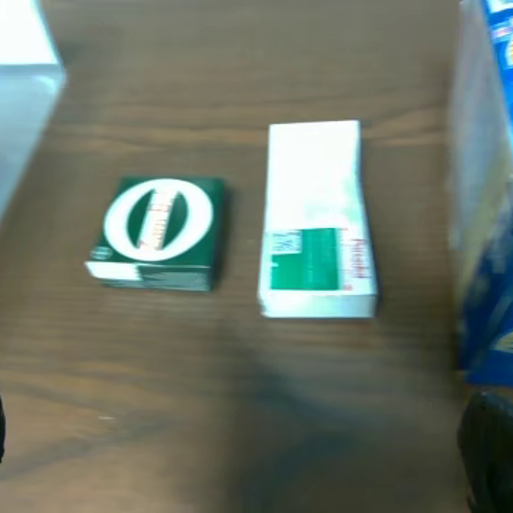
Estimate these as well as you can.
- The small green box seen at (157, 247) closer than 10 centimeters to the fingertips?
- Nope
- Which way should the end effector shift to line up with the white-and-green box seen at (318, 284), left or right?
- Right
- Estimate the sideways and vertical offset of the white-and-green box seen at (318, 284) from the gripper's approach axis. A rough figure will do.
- 4 centimeters to the right and 3 centimeters down
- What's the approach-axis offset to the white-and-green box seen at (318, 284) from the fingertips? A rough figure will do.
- 12 centimeters
